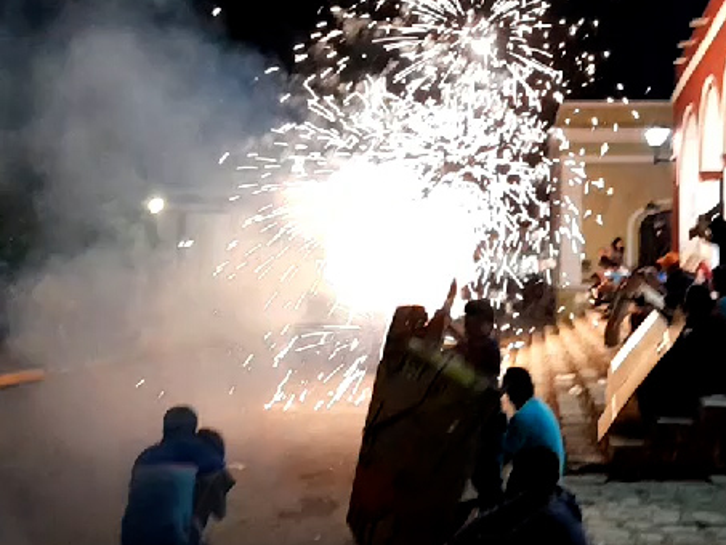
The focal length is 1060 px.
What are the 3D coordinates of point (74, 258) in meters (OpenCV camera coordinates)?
(-6.79, -0.33, 25.45)

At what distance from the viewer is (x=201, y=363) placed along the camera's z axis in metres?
19.4

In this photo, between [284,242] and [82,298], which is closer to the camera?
[284,242]

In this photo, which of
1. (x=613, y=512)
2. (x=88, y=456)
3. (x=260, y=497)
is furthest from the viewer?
(x=88, y=456)

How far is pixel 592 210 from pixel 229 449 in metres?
16.3

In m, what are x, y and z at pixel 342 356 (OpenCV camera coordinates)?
(-0.36, 1.50, 19.03)

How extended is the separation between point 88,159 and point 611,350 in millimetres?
13512

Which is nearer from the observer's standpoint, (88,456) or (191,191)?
(88,456)

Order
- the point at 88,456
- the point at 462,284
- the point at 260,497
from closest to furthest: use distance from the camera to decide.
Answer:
the point at 260,497 < the point at 88,456 < the point at 462,284

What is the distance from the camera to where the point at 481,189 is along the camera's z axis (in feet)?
53.5

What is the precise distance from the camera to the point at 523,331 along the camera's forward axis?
18.0 meters

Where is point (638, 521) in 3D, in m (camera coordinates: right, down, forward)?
(1.82, 1.64, 6.94)

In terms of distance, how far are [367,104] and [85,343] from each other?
32.4 feet

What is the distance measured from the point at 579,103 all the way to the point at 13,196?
1316 cm

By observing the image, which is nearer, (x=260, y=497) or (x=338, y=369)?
(x=260, y=497)

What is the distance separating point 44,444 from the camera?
1140 cm

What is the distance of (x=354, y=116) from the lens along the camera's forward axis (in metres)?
15.9

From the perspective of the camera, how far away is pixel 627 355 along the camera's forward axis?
10.2 m

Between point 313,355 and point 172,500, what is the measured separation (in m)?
15.0

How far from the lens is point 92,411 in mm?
14114

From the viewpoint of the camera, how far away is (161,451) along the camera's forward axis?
469 centimetres

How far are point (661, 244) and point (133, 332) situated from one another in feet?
40.3

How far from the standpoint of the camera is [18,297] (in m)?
24.5
